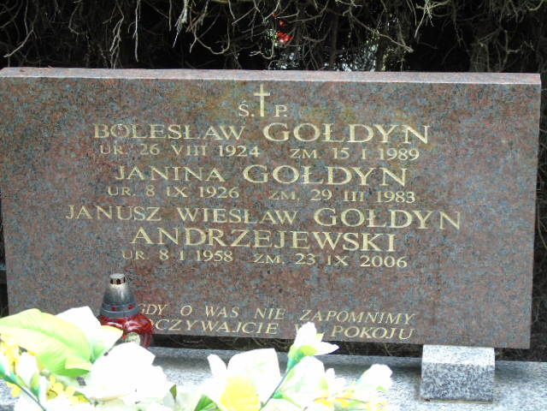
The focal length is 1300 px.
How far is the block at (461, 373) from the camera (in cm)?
211.0
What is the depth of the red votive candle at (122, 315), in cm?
210.3
